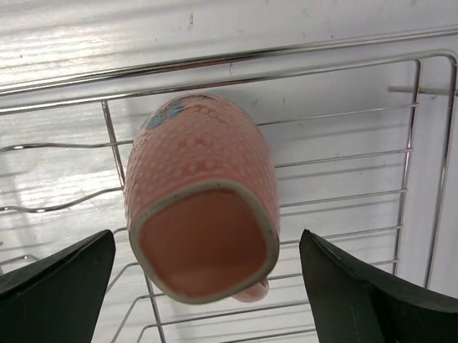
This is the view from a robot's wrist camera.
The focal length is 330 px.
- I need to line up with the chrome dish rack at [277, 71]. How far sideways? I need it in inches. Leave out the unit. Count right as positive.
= +1.8
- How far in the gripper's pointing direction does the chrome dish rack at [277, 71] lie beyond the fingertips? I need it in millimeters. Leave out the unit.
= 127
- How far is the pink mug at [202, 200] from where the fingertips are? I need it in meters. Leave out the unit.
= 0.041
